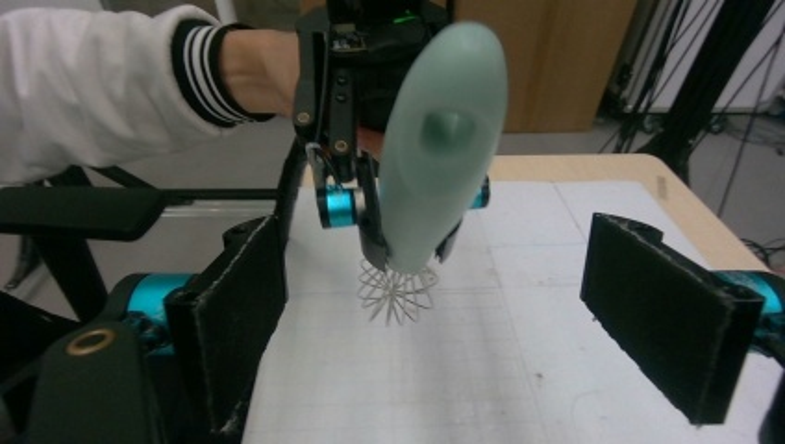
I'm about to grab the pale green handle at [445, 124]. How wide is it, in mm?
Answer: 26 mm
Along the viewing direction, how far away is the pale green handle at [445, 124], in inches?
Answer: 3.6 in
